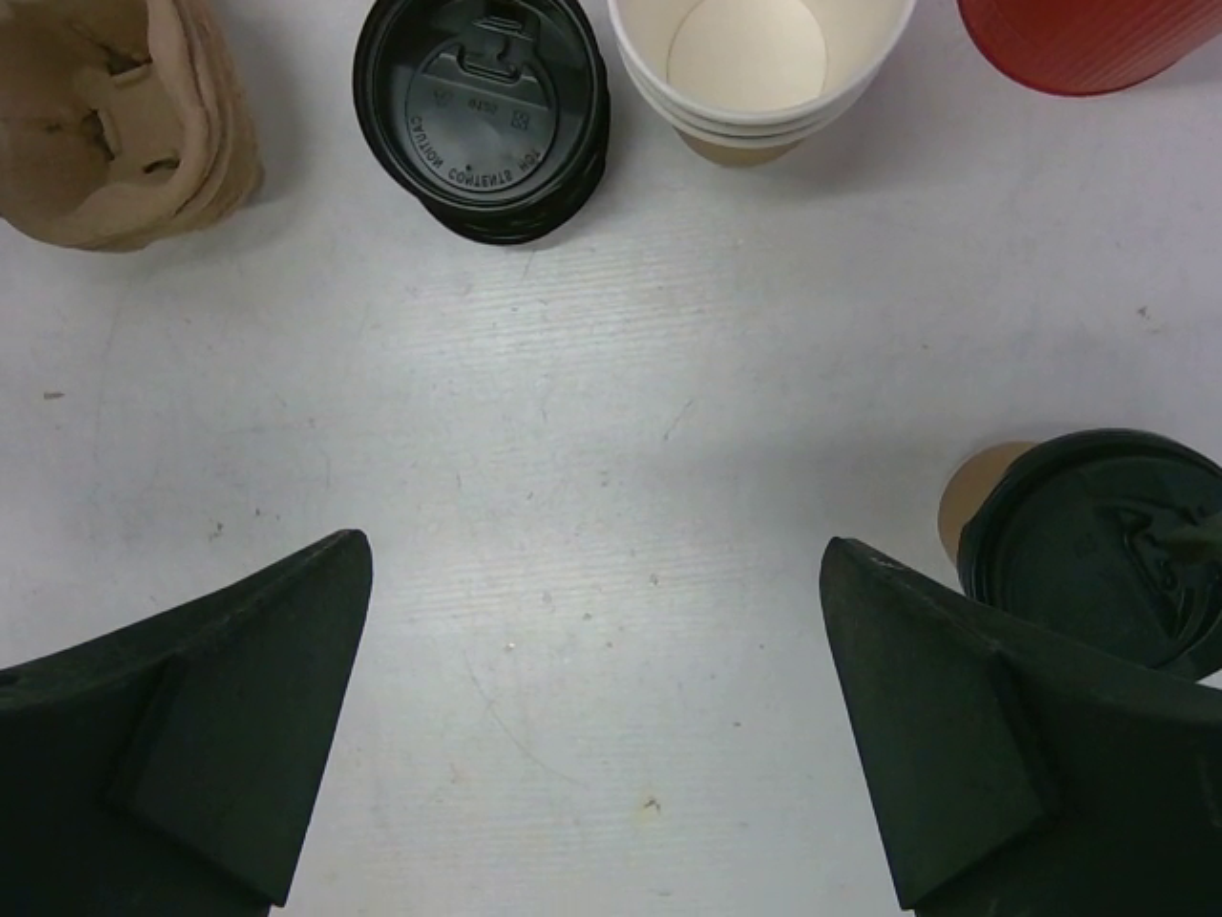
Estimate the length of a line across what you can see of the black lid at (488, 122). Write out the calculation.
Actual span ≈ 9.3 cm
Edge pixels: (361, 122), (608, 122)
Span in pixels = 608 − 361 = 247 px
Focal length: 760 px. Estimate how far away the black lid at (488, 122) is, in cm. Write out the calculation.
Distance from the camera = focal length × actual span / span in pixels = 760 × 9.3 / 247 = 28.6 cm
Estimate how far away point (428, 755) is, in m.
0.389
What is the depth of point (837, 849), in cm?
36.3
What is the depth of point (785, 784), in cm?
36.2
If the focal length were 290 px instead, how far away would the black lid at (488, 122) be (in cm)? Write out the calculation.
Distance from the camera = focal length × actual span / span in pixels = 290 × 9.3 / 247 = 10.9 cm
